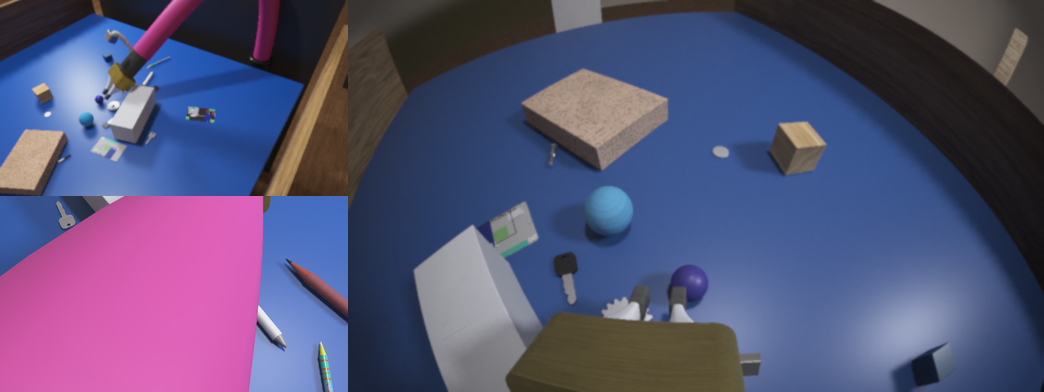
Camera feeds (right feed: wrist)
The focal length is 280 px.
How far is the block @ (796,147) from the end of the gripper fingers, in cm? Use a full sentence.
The Euclidean distance from the gripper fingertips to the block @ (796,147) is 19.8 cm.
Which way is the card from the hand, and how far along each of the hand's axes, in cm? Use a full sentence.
The arm brings its fingertips to the card by translating the gripper 16.1 cm left, 1.9 cm up and 6.0 cm forward.
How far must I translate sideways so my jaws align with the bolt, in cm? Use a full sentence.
The side offset from the fingertips to the bolt works out to 14.7 cm left.
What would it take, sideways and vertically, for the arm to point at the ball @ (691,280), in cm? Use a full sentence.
Along its own axes, the gripper should go toward the ball @ (691,280) by 1.9 cm right and 0.1 cm up.
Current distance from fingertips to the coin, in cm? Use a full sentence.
The gap between the jaw tips and the coin is about 19.1 cm.
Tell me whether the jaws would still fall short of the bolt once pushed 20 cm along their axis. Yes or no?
No.
